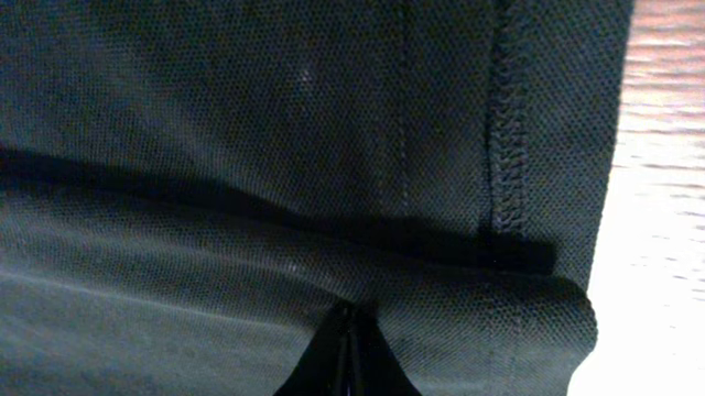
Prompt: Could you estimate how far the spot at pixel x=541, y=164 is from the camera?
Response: I'd estimate 2.6 in.

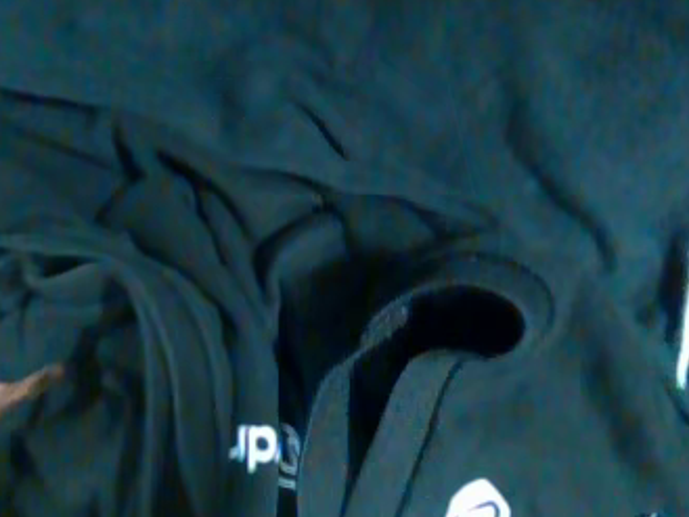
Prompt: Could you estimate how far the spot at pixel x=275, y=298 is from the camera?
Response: I'd estimate 7.8 in.

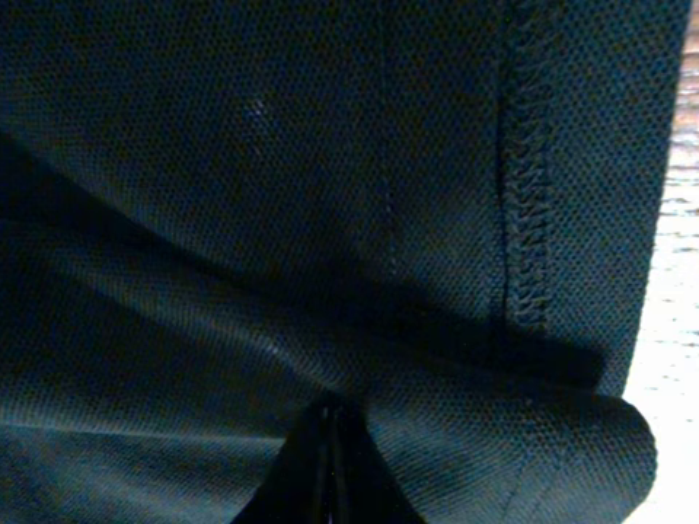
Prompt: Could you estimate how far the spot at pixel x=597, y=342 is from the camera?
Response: I'd estimate 3.2 in.

